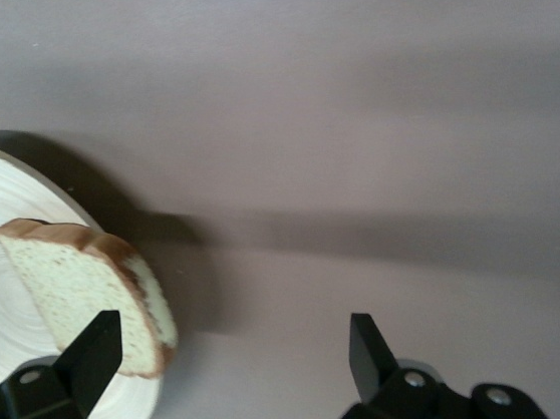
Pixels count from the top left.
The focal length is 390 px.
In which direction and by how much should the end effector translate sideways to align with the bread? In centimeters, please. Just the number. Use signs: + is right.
-10.3
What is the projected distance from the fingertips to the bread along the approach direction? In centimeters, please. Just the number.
7.4
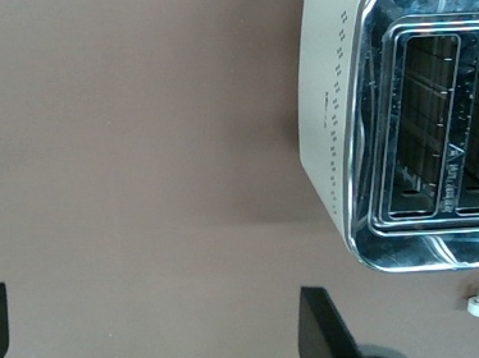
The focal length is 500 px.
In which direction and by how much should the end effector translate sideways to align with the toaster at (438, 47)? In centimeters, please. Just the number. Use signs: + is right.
18.8
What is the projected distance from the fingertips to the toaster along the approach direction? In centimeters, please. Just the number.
19.4
